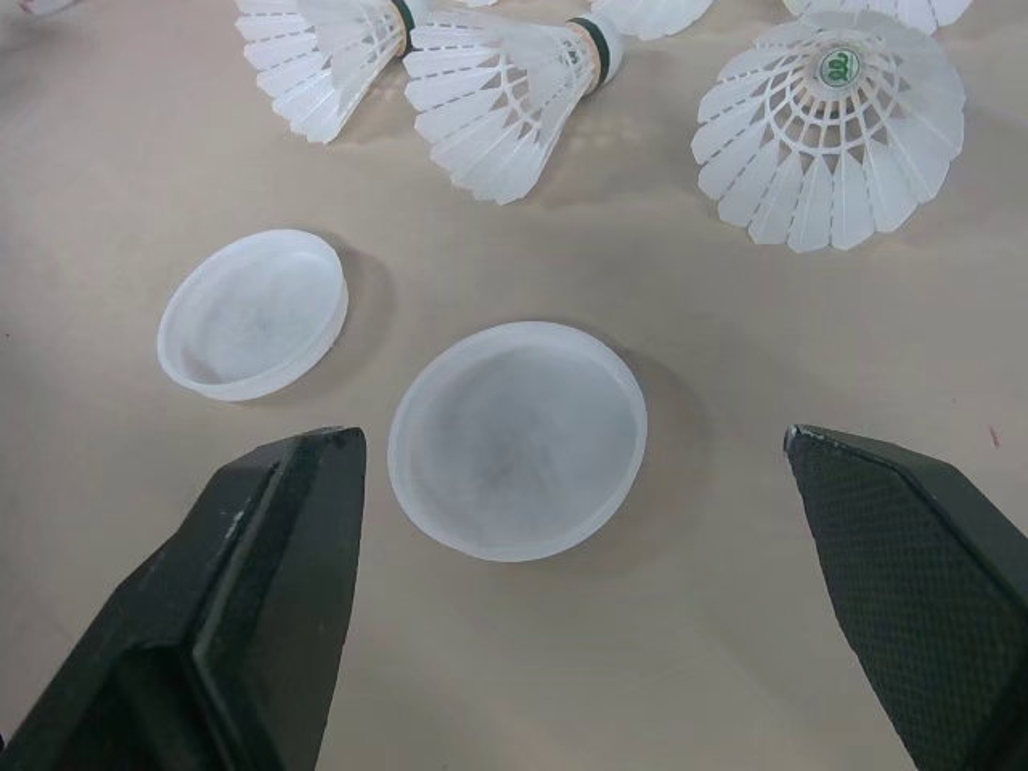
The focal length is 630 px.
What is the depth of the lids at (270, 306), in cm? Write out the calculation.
True size: about 6.7 cm
Opposite edges: (167, 375), (339, 260)
Size in the image = sqrt((339 - 167)^2 + (375 - 260)^2) = 207 px
Depth = focal length * true size / size in the image = 630 * 6.7 / 207 = 20.4 cm
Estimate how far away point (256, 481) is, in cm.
7.0
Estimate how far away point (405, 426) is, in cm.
16.5
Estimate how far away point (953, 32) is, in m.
0.200
